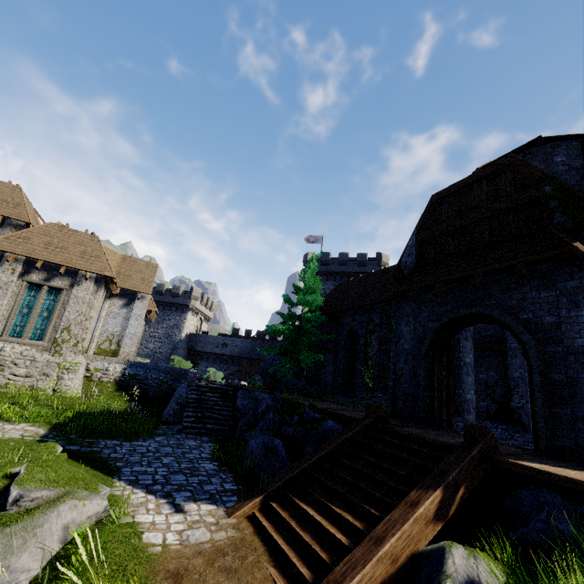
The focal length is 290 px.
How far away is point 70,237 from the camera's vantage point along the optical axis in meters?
20.6

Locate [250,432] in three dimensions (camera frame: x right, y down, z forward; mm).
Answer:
(-1614, 5445, 11352)

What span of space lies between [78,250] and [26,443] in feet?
50.5

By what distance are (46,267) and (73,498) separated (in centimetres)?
1872

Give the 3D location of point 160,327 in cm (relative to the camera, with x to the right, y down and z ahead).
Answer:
(-1976, 526, 4375)

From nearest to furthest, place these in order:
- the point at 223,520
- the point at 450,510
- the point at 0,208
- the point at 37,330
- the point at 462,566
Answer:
the point at 462,566, the point at 450,510, the point at 223,520, the point at 37,330, the point at 0,208

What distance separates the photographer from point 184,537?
17.7 ft

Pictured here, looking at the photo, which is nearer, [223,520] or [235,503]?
[223,520]

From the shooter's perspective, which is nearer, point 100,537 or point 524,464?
point 100,537

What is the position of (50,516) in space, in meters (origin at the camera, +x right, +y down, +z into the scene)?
(-4.07, 3.79, 4.92)

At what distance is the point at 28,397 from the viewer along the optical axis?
1462cm

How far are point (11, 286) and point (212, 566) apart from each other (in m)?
20.8

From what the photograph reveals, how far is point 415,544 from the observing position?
466 cm

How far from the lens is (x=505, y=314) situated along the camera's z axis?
843cm

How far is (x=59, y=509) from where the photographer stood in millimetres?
5062

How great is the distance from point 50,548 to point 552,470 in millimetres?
8690

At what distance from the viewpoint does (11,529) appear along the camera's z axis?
4.57 metres

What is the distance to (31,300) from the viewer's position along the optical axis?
18.3m

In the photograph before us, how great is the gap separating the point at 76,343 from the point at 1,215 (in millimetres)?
10627

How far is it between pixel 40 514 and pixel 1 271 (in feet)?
62.3

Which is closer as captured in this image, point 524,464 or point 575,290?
point 524,464

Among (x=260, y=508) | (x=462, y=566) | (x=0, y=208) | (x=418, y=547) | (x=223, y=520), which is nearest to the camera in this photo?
(x=462, y=566)

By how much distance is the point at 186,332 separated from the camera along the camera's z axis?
4409cm
